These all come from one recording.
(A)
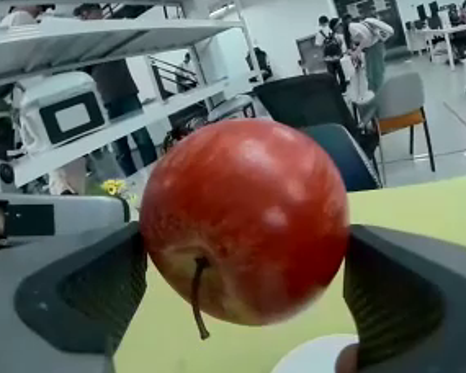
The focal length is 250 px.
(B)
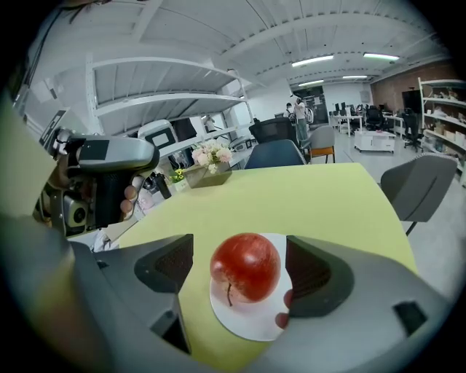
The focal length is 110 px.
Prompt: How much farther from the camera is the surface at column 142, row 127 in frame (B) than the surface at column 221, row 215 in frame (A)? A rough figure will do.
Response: 0.60 metres

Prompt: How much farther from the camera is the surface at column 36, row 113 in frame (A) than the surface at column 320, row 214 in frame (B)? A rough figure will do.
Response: 0.55 metres

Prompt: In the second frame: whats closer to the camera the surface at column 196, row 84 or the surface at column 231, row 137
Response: the surface at column 196, row 84

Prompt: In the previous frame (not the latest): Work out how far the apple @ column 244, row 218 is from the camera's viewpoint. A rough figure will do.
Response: 0.07 metres

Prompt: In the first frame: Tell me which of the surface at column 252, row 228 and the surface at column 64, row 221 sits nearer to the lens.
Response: the surface at column 252, row 228

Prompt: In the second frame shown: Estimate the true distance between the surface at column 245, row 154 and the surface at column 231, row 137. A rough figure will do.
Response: 0.76 metres

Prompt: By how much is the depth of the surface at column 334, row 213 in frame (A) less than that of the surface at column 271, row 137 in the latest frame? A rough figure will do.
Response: 0.96 metres

